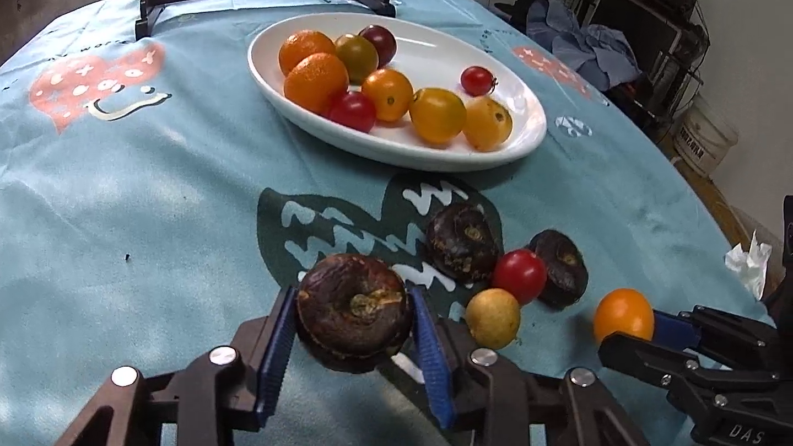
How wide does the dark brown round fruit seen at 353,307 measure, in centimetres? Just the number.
3.8
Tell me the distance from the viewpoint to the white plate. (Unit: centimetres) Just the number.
33.7
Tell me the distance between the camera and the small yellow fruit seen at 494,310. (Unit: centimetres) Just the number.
13.7
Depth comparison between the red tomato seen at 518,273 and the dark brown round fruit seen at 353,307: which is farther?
red tomato
